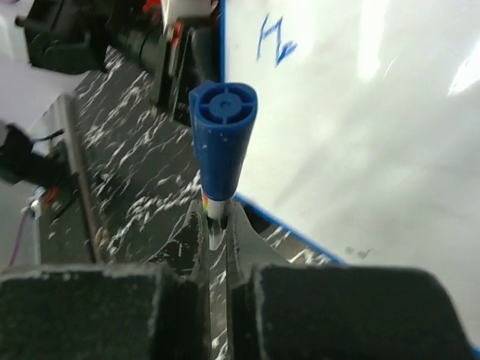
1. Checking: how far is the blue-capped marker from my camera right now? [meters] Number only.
0.060
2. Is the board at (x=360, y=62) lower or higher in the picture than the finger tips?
higher
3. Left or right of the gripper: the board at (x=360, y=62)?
right
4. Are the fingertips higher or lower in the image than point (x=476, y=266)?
higher
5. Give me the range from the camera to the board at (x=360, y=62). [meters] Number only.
0.189
